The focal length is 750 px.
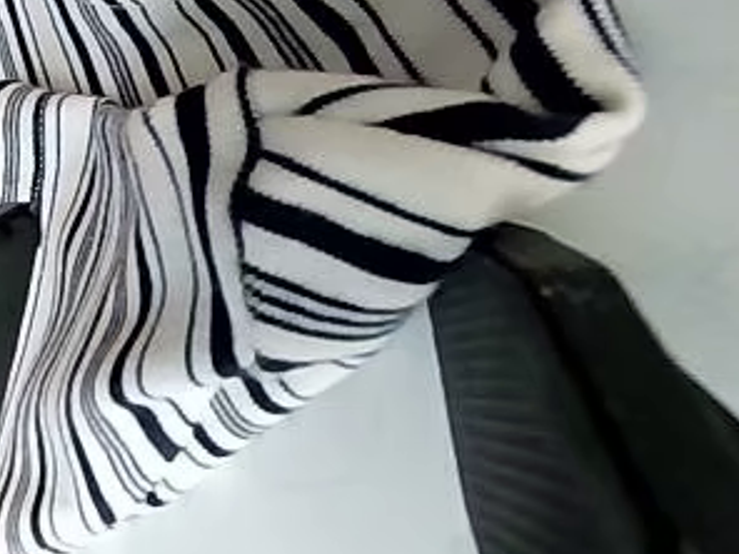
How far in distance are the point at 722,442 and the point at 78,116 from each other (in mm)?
112

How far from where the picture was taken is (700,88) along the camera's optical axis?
0.282ft

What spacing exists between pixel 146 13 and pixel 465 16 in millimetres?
64

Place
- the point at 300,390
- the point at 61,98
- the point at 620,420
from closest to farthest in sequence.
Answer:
1. the point at 620,420
2. the point at 300,390
3. the point at 61,98

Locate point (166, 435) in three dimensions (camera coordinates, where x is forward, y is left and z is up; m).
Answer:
(0.115, 0.031, -0.024)

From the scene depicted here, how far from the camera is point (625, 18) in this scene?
0.275 ft

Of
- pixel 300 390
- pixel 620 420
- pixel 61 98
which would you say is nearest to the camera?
pixel 620 420

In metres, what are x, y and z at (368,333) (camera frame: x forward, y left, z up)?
(0.087, 0.000, -0.006)

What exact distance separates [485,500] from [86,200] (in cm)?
8.3

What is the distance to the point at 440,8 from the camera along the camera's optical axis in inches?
3.57

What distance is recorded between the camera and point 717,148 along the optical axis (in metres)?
0.09

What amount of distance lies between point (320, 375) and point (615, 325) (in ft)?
0.13

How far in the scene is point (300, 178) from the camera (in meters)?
0.08

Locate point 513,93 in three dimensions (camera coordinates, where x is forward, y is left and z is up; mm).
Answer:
(85, -16, 20)

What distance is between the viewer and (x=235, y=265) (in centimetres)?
8.9

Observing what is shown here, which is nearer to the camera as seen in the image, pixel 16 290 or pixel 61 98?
pixel 16 290

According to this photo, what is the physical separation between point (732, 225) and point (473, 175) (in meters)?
0.03

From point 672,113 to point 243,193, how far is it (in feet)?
0.16

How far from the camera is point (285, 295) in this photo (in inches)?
3.36

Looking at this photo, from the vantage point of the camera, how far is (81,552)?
15.0 cm

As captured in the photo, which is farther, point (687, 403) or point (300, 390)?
point (300, 390)

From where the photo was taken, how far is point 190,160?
0.309 ft
